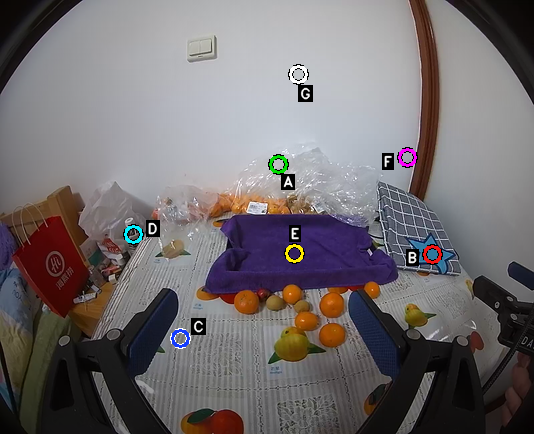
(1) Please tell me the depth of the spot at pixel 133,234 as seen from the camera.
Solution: The spot at pixel 133,234 sits about 519mm away.
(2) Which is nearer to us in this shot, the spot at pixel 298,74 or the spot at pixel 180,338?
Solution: The spot at pixel 180,338 is closer to the camera.
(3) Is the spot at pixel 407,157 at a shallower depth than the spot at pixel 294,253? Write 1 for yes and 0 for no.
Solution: 0
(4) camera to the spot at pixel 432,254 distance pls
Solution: The spot at pixel 432,254 sits about 401mm away.
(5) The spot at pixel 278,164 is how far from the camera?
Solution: It's about 601mm away.
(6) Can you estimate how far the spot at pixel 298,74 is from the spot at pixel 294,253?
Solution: It's about 529mm.
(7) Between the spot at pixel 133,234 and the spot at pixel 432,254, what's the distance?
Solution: About 838mm apart.
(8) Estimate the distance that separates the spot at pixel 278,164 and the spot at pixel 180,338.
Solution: Best guess: 527mm.
